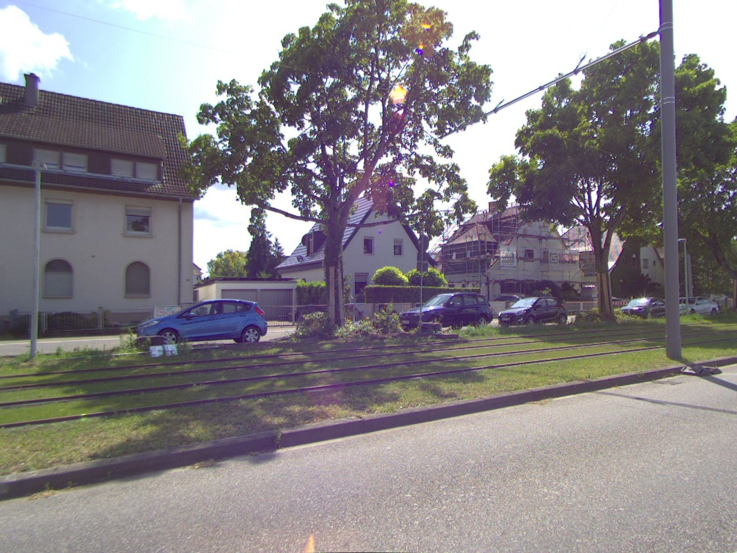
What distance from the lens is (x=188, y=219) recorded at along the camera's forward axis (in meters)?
24.4

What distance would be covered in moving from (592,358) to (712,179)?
29403 millimetres

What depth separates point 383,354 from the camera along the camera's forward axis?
36.9 ft

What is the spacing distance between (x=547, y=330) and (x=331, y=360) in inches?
423

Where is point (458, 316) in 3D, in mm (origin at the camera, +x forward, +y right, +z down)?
(17350, 3444, 1478)

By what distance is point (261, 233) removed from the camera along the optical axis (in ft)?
234

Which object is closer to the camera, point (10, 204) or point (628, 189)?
point (10, 204)

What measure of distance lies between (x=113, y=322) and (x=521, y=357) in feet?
64.6

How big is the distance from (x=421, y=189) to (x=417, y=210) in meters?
1.73

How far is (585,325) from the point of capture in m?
19.7

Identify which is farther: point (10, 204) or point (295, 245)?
point (295, 245)

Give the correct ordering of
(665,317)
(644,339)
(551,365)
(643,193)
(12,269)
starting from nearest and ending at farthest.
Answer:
(551,365) → (665,317) → (644,339) → (12,269) → (643,193)

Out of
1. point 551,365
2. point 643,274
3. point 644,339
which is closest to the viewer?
point 551,365

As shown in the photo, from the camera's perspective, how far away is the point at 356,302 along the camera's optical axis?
103 ft

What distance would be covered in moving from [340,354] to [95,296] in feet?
54.7

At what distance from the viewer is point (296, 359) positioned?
10.4m

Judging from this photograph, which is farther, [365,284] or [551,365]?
[365,284]

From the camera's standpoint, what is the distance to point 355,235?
107 feet

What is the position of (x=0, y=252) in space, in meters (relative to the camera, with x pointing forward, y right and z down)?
(20.22, -16.47, -1.03)

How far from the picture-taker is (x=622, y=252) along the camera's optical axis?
50.5 m

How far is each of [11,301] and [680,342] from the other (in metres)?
26.1

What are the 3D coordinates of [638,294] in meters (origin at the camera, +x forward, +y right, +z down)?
(48.97, 29.12, 1.86)

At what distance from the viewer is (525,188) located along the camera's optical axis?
2322 centimetres
